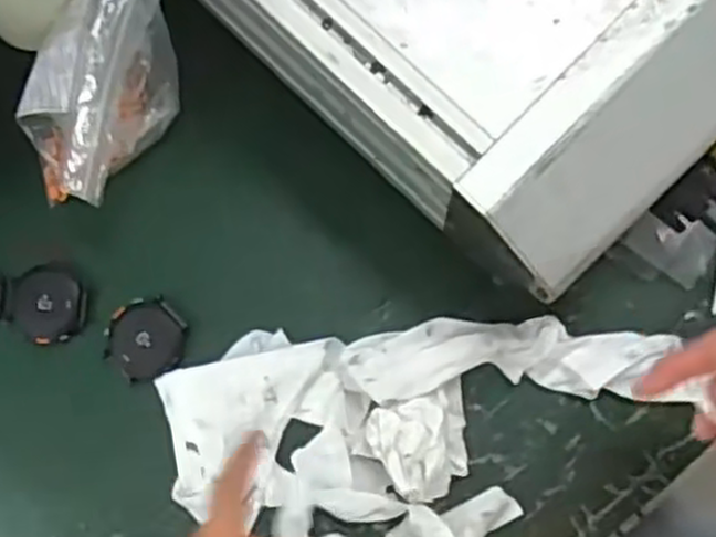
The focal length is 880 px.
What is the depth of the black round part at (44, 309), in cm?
57.2
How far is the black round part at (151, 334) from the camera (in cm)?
56.3
